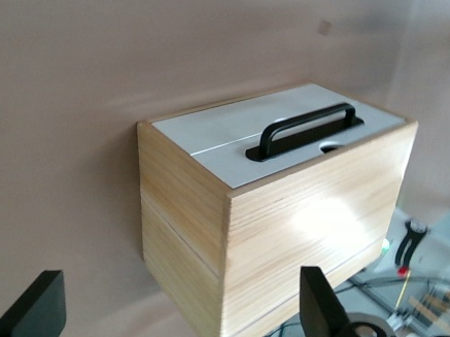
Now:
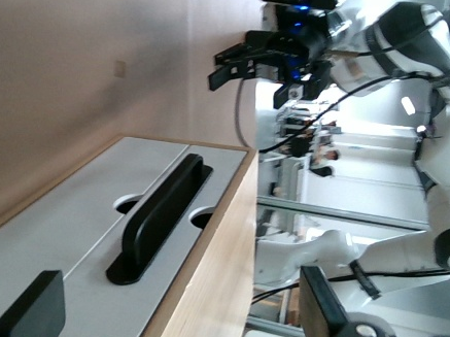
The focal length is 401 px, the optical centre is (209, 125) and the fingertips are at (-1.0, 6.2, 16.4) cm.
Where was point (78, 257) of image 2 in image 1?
[236, 138]
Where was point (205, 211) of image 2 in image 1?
[335, 145]
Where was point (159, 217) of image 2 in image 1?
[298, 136]
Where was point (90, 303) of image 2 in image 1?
[229, 160]
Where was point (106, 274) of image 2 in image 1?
[245, 151]
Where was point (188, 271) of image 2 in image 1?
[295, 169]
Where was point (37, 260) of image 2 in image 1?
[213, 132]
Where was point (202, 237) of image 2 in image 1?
[320, 157]
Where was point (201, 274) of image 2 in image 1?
[307, 177]
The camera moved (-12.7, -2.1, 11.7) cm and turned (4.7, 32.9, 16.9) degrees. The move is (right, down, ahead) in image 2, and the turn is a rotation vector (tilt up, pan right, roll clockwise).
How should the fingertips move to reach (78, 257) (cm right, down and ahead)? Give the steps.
Match in image 1: (236, 138)
Lens distortion: small
Corrected for the turn = (236, 138) rotated by (-4.7, -32.9, -16.9) degrees = (-2, 204)
Shift in x = -2 - 78 = -80 px
Pixels from centre = -2 - 209 = -211 px
Depth = (focal length * move right - pixels from centre * move ahead) / shift = (401 * (-12.7) - (-211) * 11.7) / (-80) = (-5092.7 - (-2468.7)) / (-80) = -2624 / (-80) = 32.8 cm
Right of the camera = (x - centre x) * depth / focal length = (78 - 209) * 32.8 / 401 = -10.7 cm
Down from the camera = (y - centre y) * depth / focal length = (257 - 125) * 32.8 / 401 = 10.8 cm
Offset = (right, down, depth) - fingertips = (-10.7, 10.8, 32.8) - (-1.0, 6.2, 16.4) = (-9.7, 4.6, 16.4) cm
Would the fingertips close on that exact spot? no
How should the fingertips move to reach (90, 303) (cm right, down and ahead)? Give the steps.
Match in image 1: (229, 160)
Lens distortion: small
Corrected for the turn = (229, 160) rotated by (-4.7, -32.9, -16.9) degrees = (-3, 231)
Shift in x = -3 - 90 = -93 px
Pixels from centre = -3 - 209 = -212 px
Depth = (focal length * move right - pixels from centre * move ahead) / shift = (401 * (-12.7) - (-212) * 11.7) / (-93) = (-5092.7 - (-2480.4)) / (-93) = -2612.3 / (-93) = 28.1 cm
Right of the camera = (x - centre x) * depth / focal length = (90 - 209) * 28.1 / 401 = -8.3 cm
Down from the camera = (y - centre y) * depth / focal length = (303 - 125) * 28.1 / 401 = 12.5 cm
Offset = (right, down, depth) - fingertips = (-8.3, 12.5, 28.1) - (-1.0, 6.2, 16.4) = (-7.3, 6.3, 11.7) cm
Would the fingertips close on that exact spot? no
